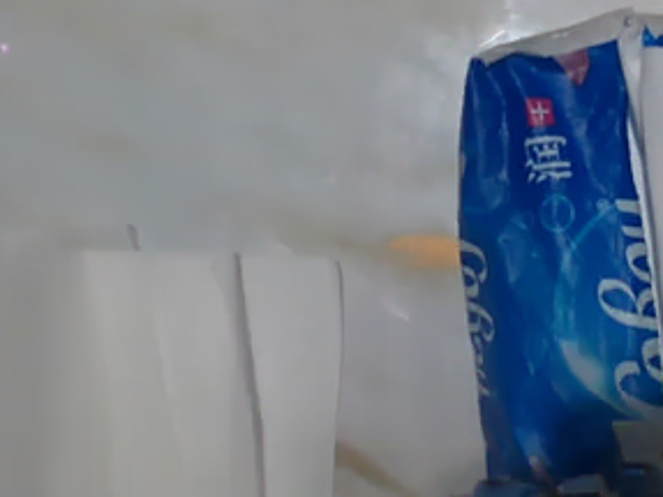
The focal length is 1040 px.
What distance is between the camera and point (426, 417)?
320mm

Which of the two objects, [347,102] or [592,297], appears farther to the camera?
[347,102]

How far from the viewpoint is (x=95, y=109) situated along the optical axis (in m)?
0.339

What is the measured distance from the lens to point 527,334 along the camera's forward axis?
0.909ft

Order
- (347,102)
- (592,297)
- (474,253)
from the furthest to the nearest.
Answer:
(347,102), (474,253), (592,297)

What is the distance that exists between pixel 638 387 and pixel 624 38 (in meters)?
0.092

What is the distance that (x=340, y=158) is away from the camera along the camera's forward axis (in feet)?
1.066

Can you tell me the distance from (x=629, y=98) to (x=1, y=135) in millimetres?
195

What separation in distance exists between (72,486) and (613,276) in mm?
178

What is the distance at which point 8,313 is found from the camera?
34.3 centimetres

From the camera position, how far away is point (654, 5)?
1.001 feet

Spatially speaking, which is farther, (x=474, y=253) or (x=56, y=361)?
(x=56, y=361)

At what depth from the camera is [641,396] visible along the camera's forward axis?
26.5 cm

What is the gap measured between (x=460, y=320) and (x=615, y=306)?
6.1cm

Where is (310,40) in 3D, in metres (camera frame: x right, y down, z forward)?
(-0.006, -0.064, 0.326)

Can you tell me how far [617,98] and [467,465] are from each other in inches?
4.78

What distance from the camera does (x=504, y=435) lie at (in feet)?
0.936

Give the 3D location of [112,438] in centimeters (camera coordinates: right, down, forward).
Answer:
(-6.5, 5.7, 33.6)

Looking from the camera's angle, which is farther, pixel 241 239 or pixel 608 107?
pixel 241 239

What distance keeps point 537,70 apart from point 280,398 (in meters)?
0.127

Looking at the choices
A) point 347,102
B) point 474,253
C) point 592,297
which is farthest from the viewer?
point 347,102

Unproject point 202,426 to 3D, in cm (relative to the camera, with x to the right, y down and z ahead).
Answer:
(-3.8, 5.4, 33.1)

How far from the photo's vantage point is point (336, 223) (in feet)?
1.067
